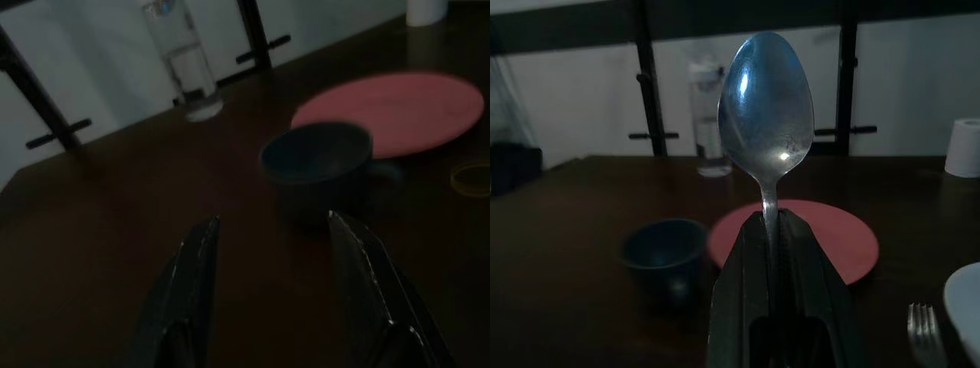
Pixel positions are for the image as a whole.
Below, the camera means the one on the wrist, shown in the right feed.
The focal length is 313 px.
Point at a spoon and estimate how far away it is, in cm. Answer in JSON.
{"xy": [766, 116], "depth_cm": 12.4}
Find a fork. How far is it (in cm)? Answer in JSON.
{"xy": [925, 334], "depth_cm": 27.2}
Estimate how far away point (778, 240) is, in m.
0.094
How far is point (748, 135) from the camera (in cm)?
12.5
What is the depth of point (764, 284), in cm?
7.2
